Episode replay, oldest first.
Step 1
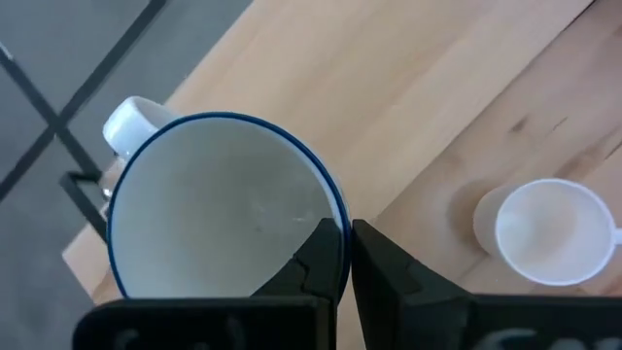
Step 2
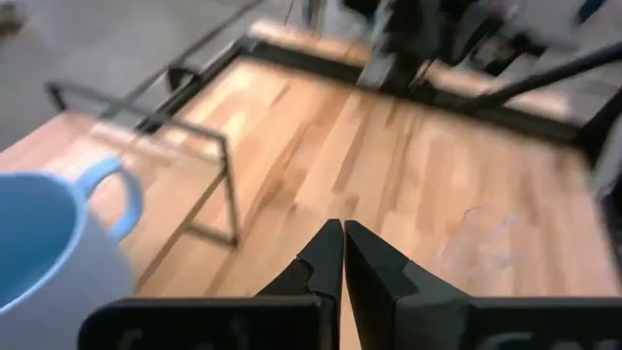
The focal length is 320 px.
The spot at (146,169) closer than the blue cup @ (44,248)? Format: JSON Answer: {"answer": false}
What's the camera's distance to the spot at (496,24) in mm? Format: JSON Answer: {"answer_mm": 293}
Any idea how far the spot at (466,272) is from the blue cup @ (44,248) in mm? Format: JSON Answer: {"answer_mm": 437}
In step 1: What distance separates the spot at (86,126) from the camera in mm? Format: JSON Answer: {"answer_mm": 1496}
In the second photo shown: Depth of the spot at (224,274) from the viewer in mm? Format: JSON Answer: {"answer_mm": 380}
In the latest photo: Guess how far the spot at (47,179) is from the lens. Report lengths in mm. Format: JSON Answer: {"answer_mm": 176}
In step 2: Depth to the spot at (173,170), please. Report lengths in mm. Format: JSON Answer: {"answer_mm": 290}
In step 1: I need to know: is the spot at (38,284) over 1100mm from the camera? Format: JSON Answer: {"answer": true}
